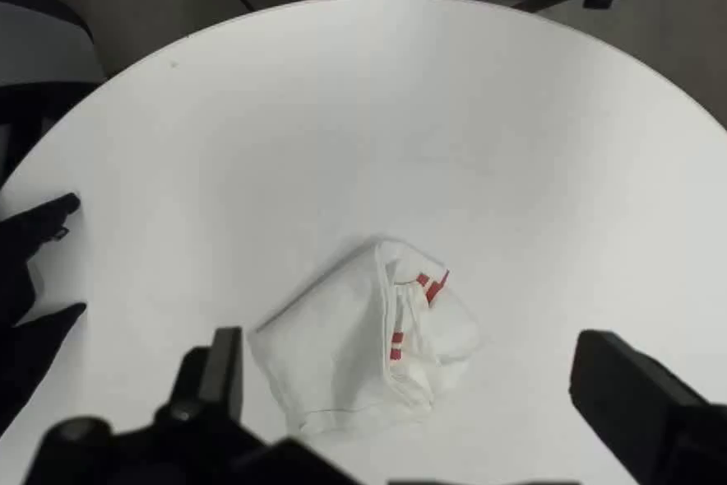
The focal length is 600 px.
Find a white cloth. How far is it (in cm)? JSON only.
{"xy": [362, 350], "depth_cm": 60.2}
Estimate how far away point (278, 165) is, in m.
0.549
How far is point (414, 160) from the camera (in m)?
0.543
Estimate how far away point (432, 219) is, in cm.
55.9
